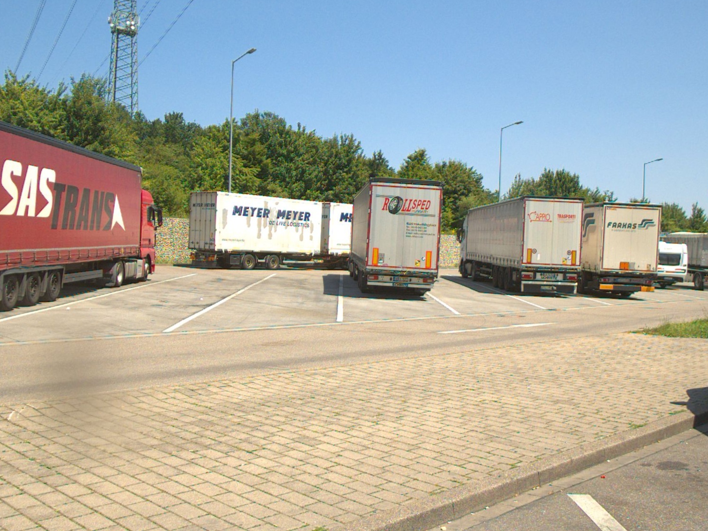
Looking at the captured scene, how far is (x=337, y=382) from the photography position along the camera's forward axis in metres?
8.57

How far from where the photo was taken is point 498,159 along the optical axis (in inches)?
2715

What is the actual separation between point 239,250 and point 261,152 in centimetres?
1498

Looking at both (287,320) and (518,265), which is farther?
(518,265)

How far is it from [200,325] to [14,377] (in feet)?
24.9

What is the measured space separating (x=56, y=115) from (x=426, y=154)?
35937 millimetres

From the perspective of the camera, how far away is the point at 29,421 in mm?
6323

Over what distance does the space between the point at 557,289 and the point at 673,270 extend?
15981 mm

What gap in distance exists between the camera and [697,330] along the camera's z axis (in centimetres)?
1514

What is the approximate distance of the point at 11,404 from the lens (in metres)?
6.83

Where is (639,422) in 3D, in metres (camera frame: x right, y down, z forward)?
(2.61, 1.37, 7.03)

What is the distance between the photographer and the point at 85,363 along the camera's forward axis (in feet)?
35.2

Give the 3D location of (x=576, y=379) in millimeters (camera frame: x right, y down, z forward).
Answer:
(2684, 1314, 9256)

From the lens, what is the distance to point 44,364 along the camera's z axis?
10.5 m

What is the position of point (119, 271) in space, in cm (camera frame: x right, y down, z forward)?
(-799, 19, 2626)

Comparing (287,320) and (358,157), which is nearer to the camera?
(287,320)

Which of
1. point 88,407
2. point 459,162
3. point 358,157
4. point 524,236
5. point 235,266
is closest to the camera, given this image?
point 88,407

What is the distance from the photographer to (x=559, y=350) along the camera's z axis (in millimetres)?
12128

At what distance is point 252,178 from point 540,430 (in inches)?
1897

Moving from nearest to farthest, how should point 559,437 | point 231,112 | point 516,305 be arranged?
point 559,437 → point 516,305 → point 231,112

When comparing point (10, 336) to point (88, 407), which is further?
point (10, 336)

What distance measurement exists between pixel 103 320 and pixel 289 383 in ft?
31.8

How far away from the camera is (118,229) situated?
25.3m
